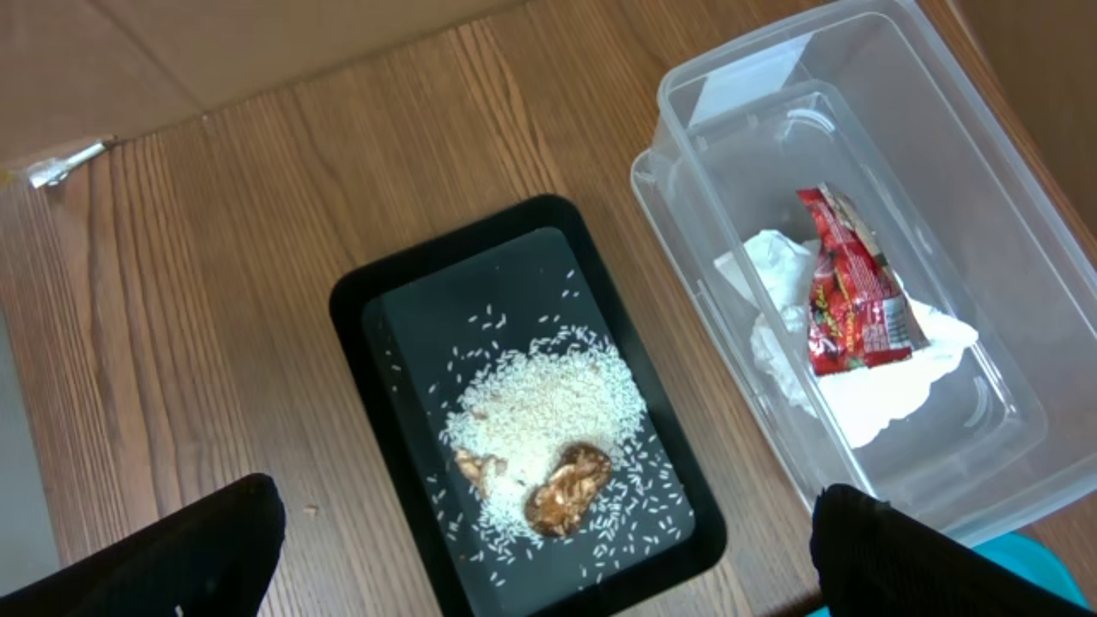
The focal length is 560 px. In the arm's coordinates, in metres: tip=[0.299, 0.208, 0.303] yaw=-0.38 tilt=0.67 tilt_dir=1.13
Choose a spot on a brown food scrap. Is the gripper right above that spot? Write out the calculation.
Brown food scrap: pixel (561, 499)
Where the gripper would land: (528, 450)
Offset right in the picture ≈ 0.023 m
Offset up in the picture ≈ -0.032 m
Picture right, in the arm's axes = (cos(yaw), sin(yaw)) = (cos(-0.38), sin(-0.38)) = (0.929, -0.371)
Picture up, in the arm's axes = (-sin(yaw), cos(yaw)) = (0.371, 0.929)
Move = offset right × picture right + offset up × picture up = 0.023 × (0.929, -0.371) + (-0.032) × (0.371, 0.929) = (0.009, -0.038) m
Target = tip + move = (0.299, 0.208) + (0.009, -0.038) = (0.308, 0.170) m
Length of the move = √(0.009² + (-0.038)²) = 0.039 m
Lined up (within 0.02 m)? 0.039 ≥ 0.02, so no
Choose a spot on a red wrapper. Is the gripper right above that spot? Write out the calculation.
Red wrapper: pixel (863, 326)
Where the gripper would land: (528, 450)
Offset right in the picture ≈ 0.215 m
Offset up in the picture ≈ 0.082 m
Picture right, in the arm's axes = (cos(yaw), sin(yaw)) = (cos(-0.38), sin(-0.38)) = (0.929, -0.371)
Picture up, in the arm's axes = (-sin(yaw), cos(yaw)) = (0.371, 0.929)
Move = offset right × picture right + offset up × picture up = 0.215 × (0.929, -0.371) + 0.082 × (0.371, 0.929) = (0.230, -0.004) m
Target = tip + move = (0.299, 0.208) + (0.230, -0.004) = (0.529, 0.204) m
Length of the move = √(0.230² + (-0.004)²) = 0.230 m
Lined up (within 0.02 m)? 0.230 ≥ 0.02, so no
